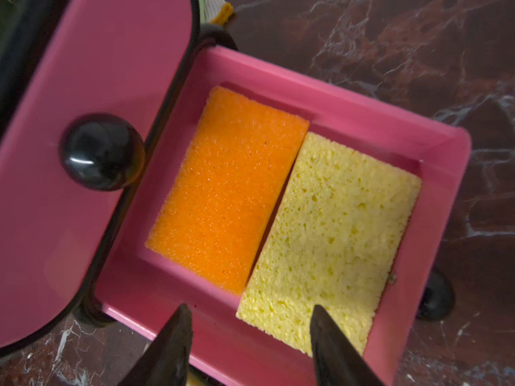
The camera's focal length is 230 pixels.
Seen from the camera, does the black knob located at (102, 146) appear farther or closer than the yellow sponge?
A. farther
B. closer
B
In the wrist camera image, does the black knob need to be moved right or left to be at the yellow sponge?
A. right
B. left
A
